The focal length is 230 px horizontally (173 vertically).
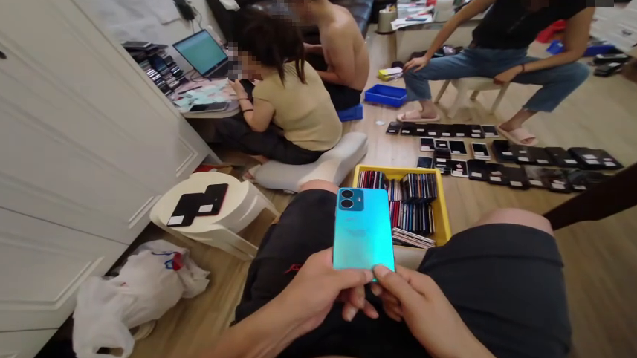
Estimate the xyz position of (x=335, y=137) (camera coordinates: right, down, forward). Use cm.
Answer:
(7.9, -25.8, 106.9)

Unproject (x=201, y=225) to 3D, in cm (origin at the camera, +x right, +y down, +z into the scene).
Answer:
(-35.4, 18.3, 69.6)

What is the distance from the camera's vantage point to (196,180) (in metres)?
0.832

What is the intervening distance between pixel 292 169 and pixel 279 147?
15.6 centimetres

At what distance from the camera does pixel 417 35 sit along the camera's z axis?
1.863 metres

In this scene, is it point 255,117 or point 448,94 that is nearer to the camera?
point 255,117

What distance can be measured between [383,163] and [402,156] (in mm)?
134

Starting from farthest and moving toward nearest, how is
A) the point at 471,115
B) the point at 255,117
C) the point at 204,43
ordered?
the point at 471,115, the point at 204,43, the point at 255,117

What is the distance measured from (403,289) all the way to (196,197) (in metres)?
0.712

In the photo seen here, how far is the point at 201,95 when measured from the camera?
109.9 centimetres

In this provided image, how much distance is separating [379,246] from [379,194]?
0.318 feet

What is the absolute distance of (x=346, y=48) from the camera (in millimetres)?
1041

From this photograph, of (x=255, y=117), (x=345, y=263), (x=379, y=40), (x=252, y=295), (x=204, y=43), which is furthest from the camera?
(x=379, y=40)

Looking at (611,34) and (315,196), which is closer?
(315,196)

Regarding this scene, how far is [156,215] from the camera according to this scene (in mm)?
732

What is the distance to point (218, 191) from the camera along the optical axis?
77.0 cm

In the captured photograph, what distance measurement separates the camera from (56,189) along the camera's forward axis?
0.674m

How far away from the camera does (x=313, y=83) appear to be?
86.1 centimetres

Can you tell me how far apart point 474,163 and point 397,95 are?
82.3cm

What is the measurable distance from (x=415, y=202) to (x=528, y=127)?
1.007m

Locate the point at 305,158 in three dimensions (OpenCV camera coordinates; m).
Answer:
(-0.060, -0.126, 1.052)

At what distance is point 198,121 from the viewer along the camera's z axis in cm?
109.5

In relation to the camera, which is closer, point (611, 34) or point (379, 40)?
point (611, 34)
